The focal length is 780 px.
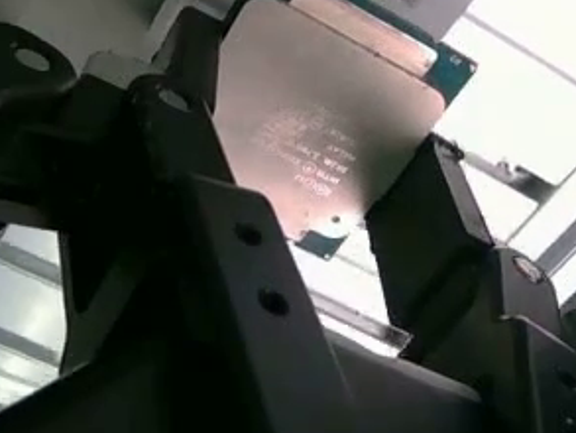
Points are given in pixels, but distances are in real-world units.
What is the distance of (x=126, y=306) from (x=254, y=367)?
0.027m

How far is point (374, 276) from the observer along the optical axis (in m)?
0.285

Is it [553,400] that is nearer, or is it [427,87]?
[553,400]

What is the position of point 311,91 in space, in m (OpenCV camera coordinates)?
(0.004, -0.023, 0.139)

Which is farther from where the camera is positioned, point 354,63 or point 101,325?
point 354,63

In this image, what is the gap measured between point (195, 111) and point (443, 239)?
50 millimetres

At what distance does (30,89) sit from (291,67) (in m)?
0.053

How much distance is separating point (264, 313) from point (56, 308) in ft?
0.763

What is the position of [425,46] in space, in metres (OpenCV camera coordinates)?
(0.025, -0.030, 0.138)

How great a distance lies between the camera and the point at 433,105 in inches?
5.59

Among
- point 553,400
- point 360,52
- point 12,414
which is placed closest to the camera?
point 12,414

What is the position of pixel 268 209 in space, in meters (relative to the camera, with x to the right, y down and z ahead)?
(-0.002, -0.001, 0.093)

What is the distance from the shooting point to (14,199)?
3.96 inches

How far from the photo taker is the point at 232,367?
0.228 feet

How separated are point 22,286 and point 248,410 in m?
0.238

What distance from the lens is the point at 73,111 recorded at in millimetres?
105

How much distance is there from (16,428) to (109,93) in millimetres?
60

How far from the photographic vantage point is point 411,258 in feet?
0.456

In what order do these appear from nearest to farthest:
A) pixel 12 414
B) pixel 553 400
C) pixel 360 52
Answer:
pixel 12 414 → pixel 553 400 → pixel 360 52

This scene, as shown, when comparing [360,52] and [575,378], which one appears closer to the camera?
[575,378]

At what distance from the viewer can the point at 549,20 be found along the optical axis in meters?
0.230

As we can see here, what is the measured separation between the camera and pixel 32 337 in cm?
30.0

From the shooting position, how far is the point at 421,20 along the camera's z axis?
22.0 cm
